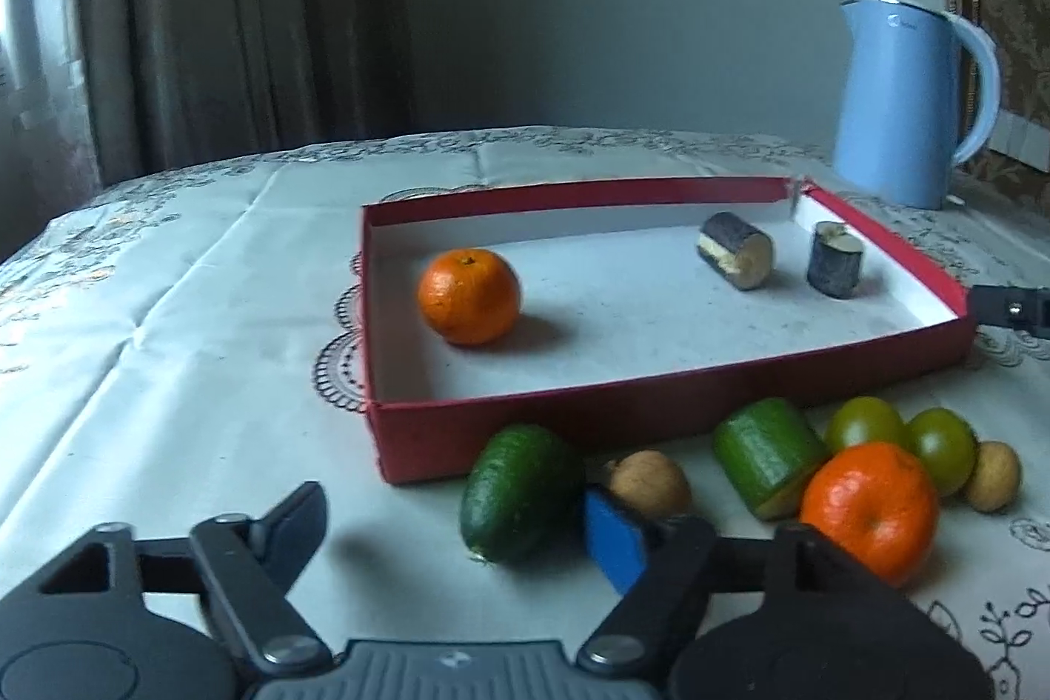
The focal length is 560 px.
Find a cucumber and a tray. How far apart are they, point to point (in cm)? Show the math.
Cucumber: at (526, 487), depth ≈ 14.3 cm
Tray: at (632, 344), depth ≈ 23.3 cm
Gap across the image ≈ 7.1 cm
Depth gap = 23.3 - 14.3 = 9.0 cm
Distance = √(gap across the image² + depth gap²) = √(7.1² + 9.0²) = 11.5 cm
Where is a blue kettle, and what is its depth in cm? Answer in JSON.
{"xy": [900, 152], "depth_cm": 40.6}
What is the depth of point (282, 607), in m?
0.071
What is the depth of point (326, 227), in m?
0.375
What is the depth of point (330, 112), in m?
1.100
